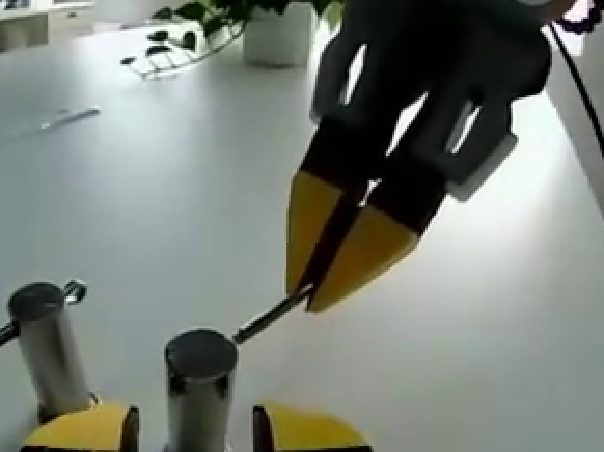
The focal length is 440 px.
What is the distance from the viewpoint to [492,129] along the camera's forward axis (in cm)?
13.8

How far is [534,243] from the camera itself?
338 millimetres

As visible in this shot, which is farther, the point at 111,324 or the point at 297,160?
the point at 297,160

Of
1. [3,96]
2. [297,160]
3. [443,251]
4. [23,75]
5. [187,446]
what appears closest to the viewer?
[187,446]

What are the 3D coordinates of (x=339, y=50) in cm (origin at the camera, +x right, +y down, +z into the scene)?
(1.6, -6.5, 15.6)

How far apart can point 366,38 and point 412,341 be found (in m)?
0.149

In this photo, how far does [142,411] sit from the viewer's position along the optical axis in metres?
0.160

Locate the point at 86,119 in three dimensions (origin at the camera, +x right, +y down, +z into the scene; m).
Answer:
(-0.238, -0.122, 0.441)

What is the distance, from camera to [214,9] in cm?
66.4

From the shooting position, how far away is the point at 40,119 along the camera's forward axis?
0.429 metres

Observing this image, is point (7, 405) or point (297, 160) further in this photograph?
point (297, 160)

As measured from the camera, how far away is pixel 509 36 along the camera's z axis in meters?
0.132

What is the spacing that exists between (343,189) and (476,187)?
0.158ft

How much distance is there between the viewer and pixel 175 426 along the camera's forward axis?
121 millimetres

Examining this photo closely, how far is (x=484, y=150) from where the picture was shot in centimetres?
13.9

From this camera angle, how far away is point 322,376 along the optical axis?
19.5 cm

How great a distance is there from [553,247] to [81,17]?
3416 mm

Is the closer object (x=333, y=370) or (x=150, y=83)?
(x=333, y=370)

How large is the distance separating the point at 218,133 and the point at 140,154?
0.097 m

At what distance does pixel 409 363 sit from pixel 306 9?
0.670 m

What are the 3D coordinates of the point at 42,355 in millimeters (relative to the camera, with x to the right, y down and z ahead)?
(-80, 43, 118)

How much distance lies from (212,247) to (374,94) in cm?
15.2

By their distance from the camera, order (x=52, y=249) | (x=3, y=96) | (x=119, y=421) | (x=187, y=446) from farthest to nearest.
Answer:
1. (x=3, y=96)
2. (x=52, y=249)
3. (x=187, y=446)
4. (x=119, y=421)
